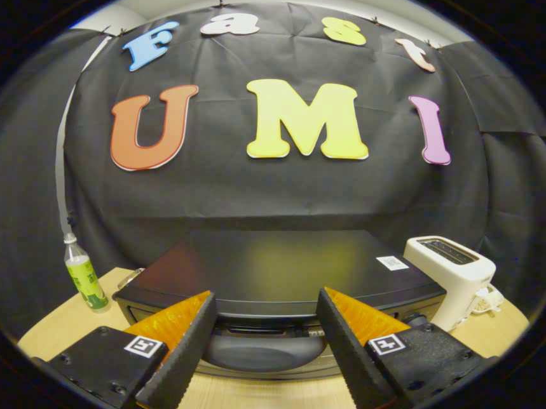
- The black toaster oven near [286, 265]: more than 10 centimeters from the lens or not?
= Yep.
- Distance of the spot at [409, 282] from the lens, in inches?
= 6.3
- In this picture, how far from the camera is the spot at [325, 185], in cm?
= 53.0
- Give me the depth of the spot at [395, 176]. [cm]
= 53.5
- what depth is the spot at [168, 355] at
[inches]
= 2.3
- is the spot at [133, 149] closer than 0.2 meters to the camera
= Nope.
